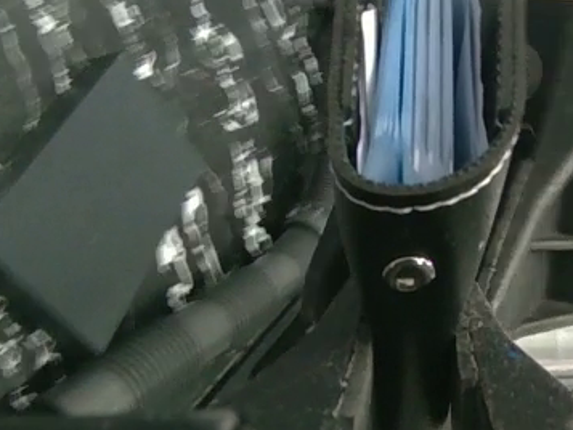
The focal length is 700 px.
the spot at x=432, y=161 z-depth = 0.093 meters
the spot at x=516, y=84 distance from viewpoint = 0.089 meters
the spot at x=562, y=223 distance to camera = 0.208 meters
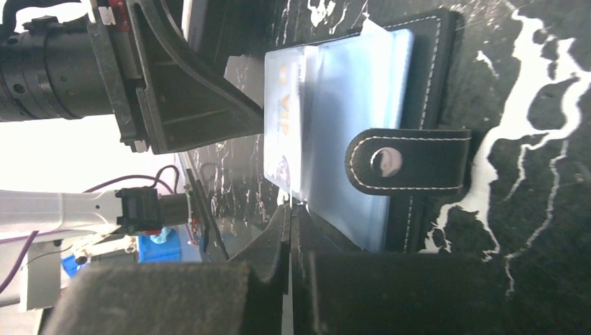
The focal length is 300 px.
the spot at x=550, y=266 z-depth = 0.086 meters
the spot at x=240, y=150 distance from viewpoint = 0.329 meters
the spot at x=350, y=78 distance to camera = 0.146 meters
